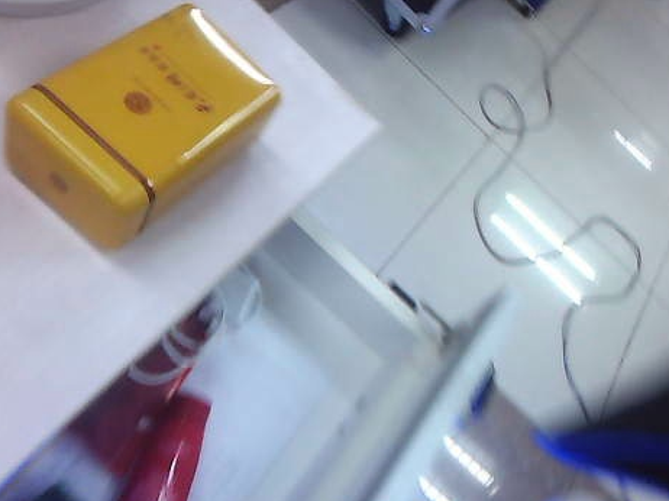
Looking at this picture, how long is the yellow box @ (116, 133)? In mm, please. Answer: 141 mm
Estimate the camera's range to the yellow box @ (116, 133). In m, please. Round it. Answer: 0.34 m
